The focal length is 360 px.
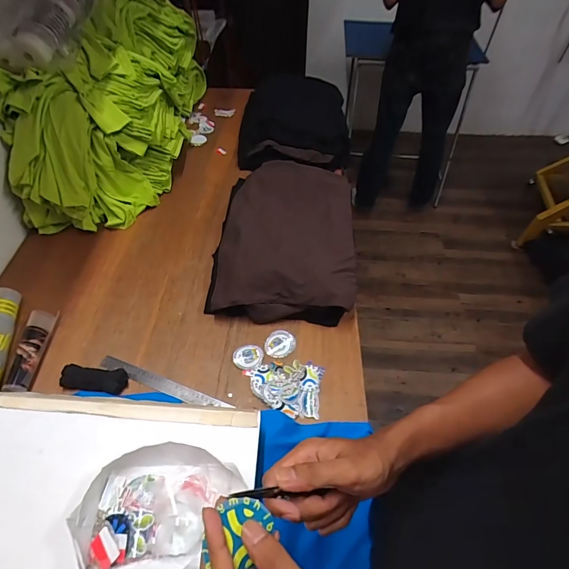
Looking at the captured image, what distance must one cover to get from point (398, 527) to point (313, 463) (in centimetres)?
14.8

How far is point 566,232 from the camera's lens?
204.9 cm

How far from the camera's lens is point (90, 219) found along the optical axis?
995 millimetres

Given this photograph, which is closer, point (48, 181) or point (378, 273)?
point (48, 181)

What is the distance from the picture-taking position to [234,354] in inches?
31.08

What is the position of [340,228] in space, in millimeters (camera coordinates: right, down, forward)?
(152, -150, 983)

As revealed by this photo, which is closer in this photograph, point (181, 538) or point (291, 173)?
point (181, 538)

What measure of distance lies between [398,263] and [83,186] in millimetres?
1594

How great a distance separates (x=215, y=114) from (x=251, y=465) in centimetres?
132.3

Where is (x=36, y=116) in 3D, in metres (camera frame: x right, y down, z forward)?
(-0.604, -0.408, 0.887)

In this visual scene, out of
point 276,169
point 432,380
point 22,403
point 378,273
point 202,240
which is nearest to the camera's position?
point 22,403

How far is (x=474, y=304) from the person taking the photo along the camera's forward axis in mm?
1882

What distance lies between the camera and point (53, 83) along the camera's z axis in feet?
2.931

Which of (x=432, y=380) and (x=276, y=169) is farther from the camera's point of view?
(x=432, y=380)

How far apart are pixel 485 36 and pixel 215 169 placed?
5.920 feet

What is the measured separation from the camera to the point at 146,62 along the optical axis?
1.019 metres

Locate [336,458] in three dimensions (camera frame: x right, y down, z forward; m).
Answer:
(0.046, 0.155, 0.324)

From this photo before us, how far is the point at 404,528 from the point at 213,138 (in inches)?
50.25

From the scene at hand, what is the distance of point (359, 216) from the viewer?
232.5 cm

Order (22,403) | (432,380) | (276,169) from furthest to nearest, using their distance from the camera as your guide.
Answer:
(432,380) > (276,169) > (22,403)

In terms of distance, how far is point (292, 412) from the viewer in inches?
28.30

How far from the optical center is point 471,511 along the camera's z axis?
36.1 centimetres

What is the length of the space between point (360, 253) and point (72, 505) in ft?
5.740
